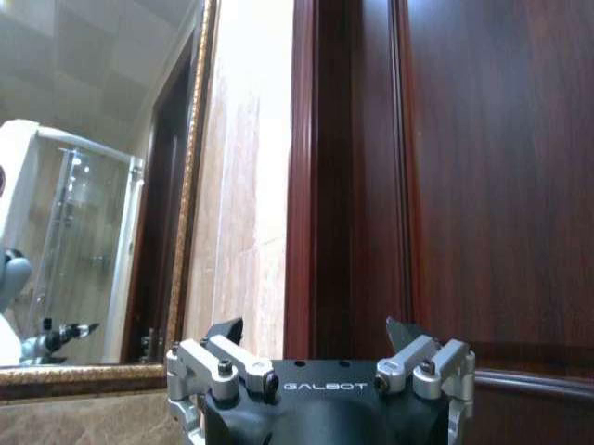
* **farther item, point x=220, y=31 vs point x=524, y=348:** Point x=220, y=31
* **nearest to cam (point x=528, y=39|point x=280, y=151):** Point x=528, y=39
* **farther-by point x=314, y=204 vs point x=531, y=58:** 5.8 inches
